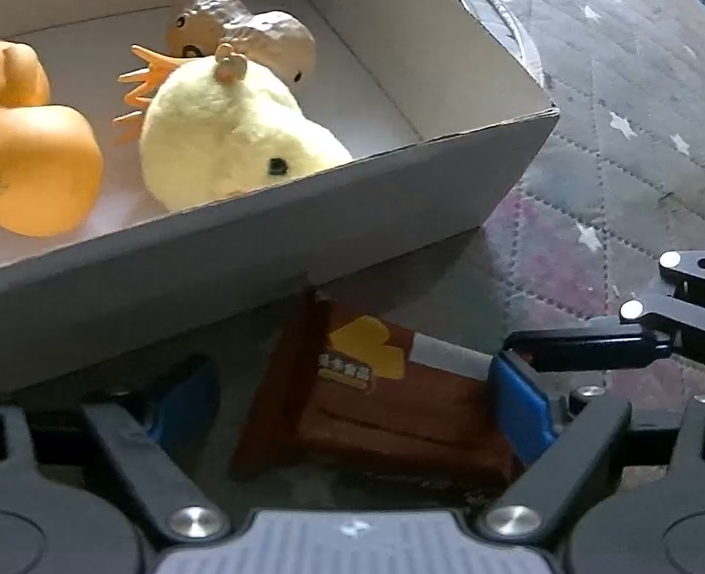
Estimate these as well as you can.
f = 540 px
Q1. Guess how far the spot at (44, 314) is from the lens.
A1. 0.115 m.

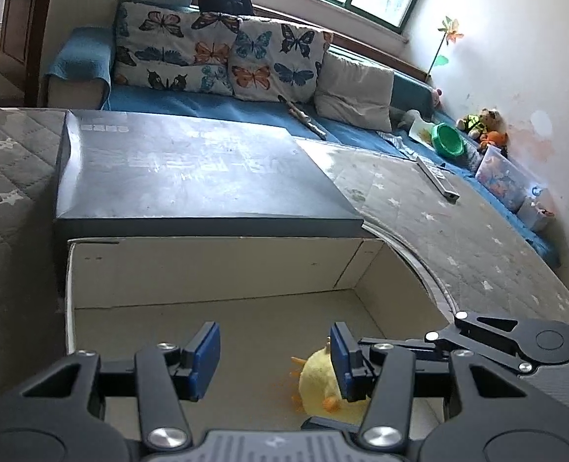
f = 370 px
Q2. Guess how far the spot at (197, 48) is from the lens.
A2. 1.612 m.

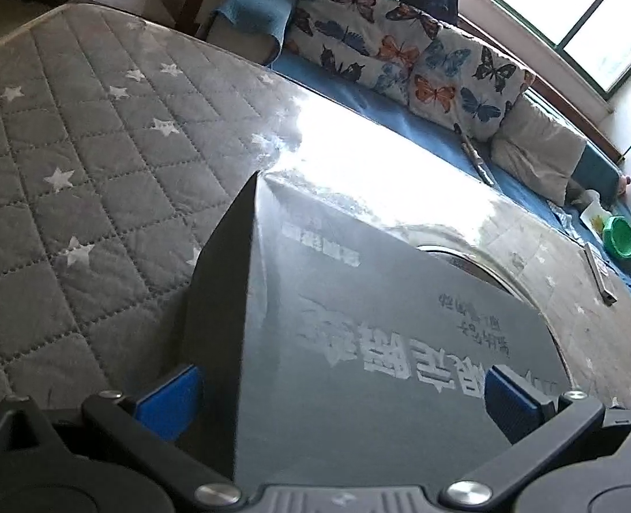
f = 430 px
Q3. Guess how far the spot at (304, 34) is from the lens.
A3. 1.563 m.

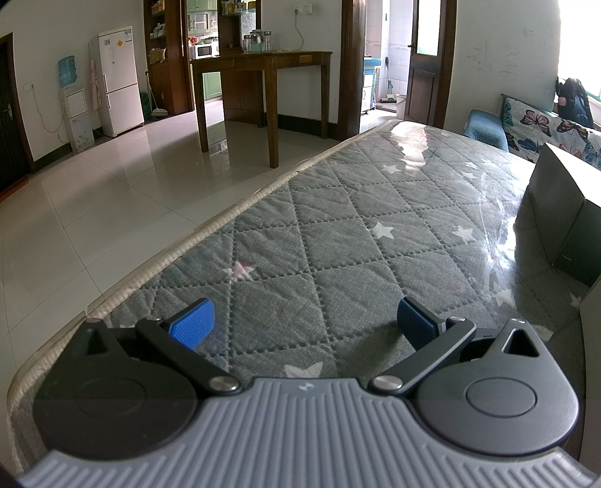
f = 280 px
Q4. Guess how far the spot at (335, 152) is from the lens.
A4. 0.349 m.

